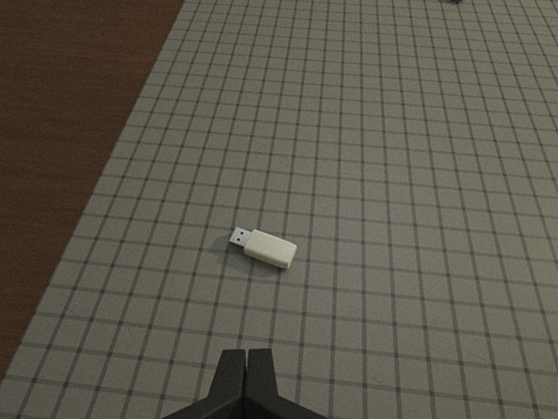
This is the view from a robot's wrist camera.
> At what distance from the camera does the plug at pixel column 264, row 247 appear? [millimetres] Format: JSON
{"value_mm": 251}
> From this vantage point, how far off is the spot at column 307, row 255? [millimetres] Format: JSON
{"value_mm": 258}
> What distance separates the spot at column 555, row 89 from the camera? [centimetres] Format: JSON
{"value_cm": 35.5}
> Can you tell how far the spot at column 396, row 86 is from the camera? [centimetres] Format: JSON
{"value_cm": 35.6}
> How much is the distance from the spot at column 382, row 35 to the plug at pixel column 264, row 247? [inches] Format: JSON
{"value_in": 11.1}
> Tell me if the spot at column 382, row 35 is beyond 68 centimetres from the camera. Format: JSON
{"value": false}
